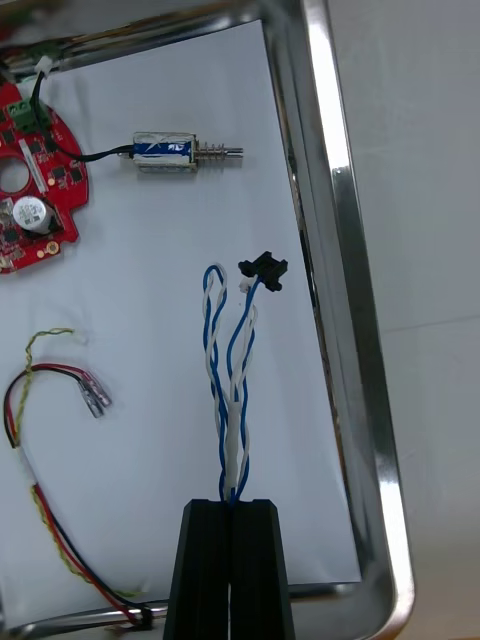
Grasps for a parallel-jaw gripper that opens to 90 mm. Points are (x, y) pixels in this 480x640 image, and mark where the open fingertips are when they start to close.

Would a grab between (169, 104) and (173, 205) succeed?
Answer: Yes

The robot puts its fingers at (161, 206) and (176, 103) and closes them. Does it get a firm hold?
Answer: Yes

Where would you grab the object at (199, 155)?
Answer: [[176, 194], [177, 117]]

